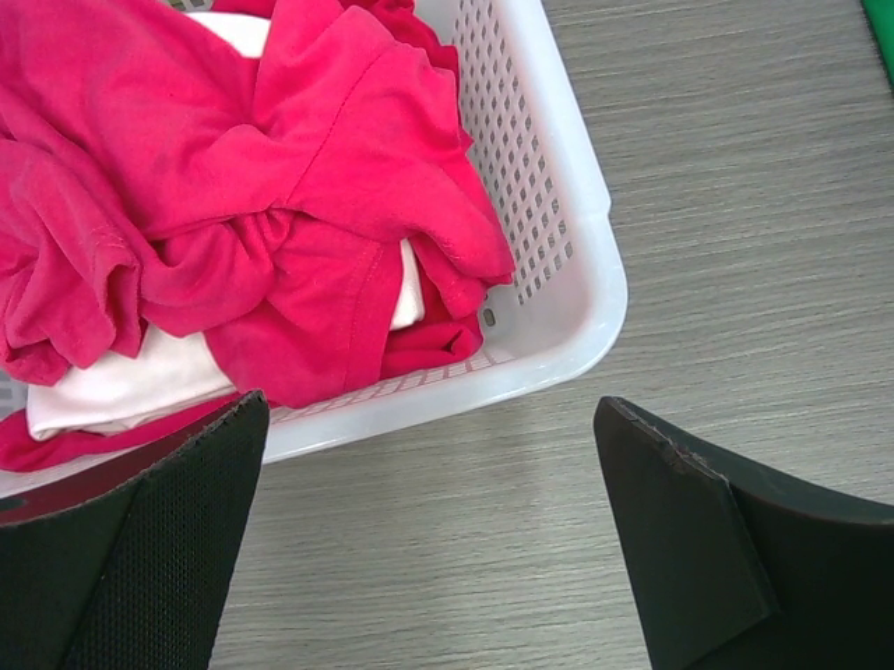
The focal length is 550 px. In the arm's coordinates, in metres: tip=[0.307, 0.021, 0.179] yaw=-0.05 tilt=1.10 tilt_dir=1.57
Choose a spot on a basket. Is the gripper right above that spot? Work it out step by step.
Basket: at (553, 321)
Where the gripper would land: (452, 421)
Offset right in the picture ≈ 0.043 m
Offset up in the picture ≈ 0.046 m
Picture right, in the arm's axes = (cos(yaw), sin(yaw)) = (cos(-0.05), sin(-0.05)) = (0.999, -0.050)
Picture up, in the arm's axes = (-sin(yaw), cos(yaw)) = (0.050, 0.999)
Move = offset right × picture right + offset up × picture up = 0.043 × (0.999, -0.050) + 0.046 × (0.050, 0.999) = (0.045, 0.044) m
Goal = tip + move = (0.307, 0.021) + (0.045, 0.044) = (0.352, 0.065) m
Distance to move = √(0.045² + 0.044²) = 0.063 m
Lined up (within 0.02 m)? 0.063 ≥ 0.02, so no
